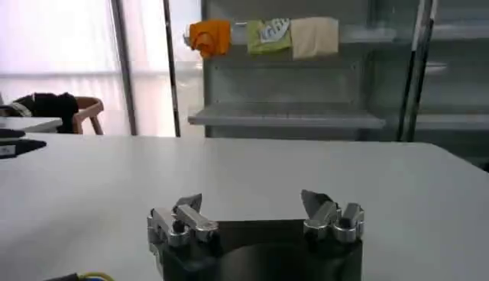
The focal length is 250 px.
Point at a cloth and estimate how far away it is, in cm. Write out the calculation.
Position in the image: (315, 32)
Endpoints: (292, 39), (337, 35)
Span in the image = √((337 - 292)² + (39 - 35)²) = 45 px
Real span ≈ 18.6 cm
Depth = focal length × real span / span in the image = 250 × 18.6 / 45 = 103.3 cm
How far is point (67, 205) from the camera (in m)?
0.36
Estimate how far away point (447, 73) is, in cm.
133.9
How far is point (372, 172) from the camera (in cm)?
45.2
